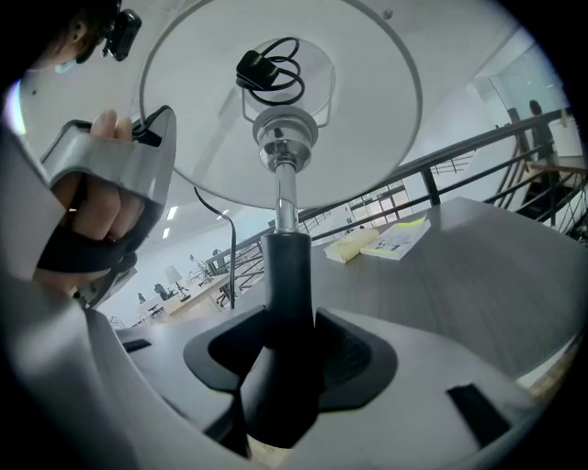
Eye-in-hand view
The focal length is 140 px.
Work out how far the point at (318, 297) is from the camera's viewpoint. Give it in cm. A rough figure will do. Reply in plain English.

The camera sees the point at (318, 297) at a depth of 42 cm.

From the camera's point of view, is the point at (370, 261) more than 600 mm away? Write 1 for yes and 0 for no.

0

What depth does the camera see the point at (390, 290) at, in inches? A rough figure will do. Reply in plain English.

From where the picture was taken, the point at (390, 290) is about 12 in away.

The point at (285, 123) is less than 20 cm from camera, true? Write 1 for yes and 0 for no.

1

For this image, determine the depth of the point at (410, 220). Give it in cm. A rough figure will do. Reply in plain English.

The z-distance from the camera to the point at (410, 220) is 58 cm.

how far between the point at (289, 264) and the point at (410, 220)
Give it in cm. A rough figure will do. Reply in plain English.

The straight-line distance between the point at (289, 264) and the point at (410, 220) is 78 cm.

